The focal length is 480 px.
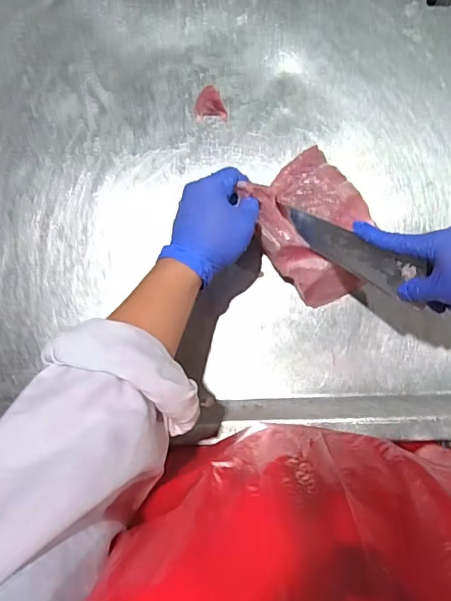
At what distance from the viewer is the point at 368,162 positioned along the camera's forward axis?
579mm

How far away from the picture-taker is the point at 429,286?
1.397 feet

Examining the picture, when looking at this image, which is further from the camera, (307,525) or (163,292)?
(163,292)

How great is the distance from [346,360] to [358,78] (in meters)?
0.344

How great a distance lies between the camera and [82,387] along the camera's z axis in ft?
1.147

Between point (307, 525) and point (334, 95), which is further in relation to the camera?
point (334, 95)

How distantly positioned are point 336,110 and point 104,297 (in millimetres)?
364

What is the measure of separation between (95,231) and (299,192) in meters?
0.253

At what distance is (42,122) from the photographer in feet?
2.028

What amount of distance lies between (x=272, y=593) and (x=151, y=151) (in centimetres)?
51.4

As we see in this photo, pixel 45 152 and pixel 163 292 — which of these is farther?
pixel 45 152

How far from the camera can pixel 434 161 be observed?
56.7 cm

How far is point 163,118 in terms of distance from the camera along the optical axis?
1.986 feet

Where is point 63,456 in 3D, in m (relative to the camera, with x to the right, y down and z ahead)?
(-0.101, 0.098, 0.301)

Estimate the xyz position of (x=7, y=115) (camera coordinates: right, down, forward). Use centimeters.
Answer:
(-27.3, -23.2, 62.6)

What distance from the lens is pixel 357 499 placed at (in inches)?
11.61

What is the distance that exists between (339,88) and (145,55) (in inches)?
9.66

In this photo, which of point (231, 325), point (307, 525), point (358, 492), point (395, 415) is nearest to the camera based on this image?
point (307, 525)

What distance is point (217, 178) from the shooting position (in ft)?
1.578

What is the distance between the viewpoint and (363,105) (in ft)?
1.926

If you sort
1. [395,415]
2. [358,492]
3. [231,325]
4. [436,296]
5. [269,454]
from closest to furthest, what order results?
[358,492] → [269,454] → [436,296] → [395,415] → [231,325]

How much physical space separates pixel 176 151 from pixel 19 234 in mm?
221

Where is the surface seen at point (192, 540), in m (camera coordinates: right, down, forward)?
(-0.018, 0.134, 0.263)
